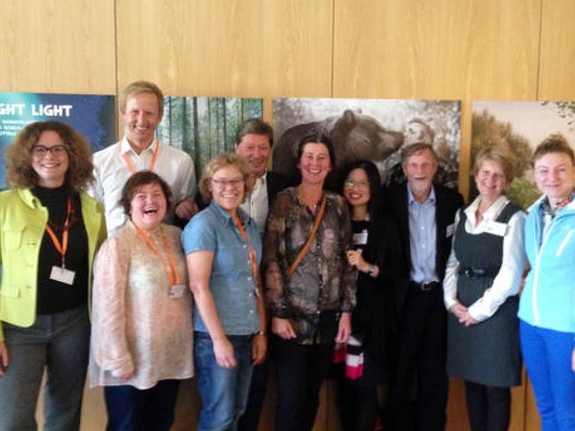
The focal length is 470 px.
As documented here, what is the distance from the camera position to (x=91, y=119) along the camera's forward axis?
9.98 feet

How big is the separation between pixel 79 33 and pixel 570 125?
3.27m

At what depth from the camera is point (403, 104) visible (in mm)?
3134

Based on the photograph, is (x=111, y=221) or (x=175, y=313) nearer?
(x=175, y=313)

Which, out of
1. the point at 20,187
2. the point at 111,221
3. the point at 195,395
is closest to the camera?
the point at 20,187

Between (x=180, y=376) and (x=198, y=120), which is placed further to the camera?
(x=198, y=120)

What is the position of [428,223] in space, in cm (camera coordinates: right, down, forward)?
(85, 5, 283)

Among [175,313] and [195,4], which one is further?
[195,4]

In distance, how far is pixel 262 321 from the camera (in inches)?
97.0

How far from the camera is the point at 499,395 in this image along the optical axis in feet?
8.43

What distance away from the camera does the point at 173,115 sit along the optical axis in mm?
3066

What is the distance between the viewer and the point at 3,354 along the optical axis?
7.03 feet

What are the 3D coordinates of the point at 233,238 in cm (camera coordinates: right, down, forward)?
(-26, 11, 229)

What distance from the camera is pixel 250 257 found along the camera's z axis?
233cm

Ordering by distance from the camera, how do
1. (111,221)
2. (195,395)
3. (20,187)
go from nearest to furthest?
(20,187)
(111,221)
(195,395)

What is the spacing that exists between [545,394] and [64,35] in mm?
3458

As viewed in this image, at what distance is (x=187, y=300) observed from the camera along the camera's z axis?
230cm

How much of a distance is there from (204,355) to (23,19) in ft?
7.71

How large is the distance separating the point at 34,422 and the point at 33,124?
1394mm

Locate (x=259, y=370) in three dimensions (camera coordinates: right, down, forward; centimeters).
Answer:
(-16, 89, 270)

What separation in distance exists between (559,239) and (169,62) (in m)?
2.48

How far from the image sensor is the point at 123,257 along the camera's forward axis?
84.4 inches

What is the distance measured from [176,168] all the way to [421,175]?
1.46 meters
